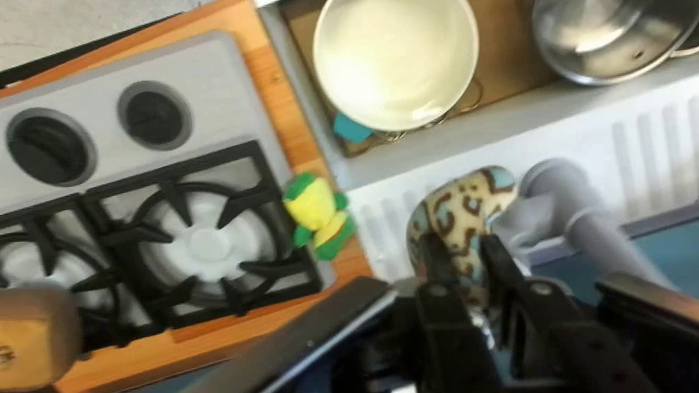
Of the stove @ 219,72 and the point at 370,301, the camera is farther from the stove @ 219,72.
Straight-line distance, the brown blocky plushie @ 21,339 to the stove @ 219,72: 9.1 inches.
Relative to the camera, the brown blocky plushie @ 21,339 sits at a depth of 14.2 inches.
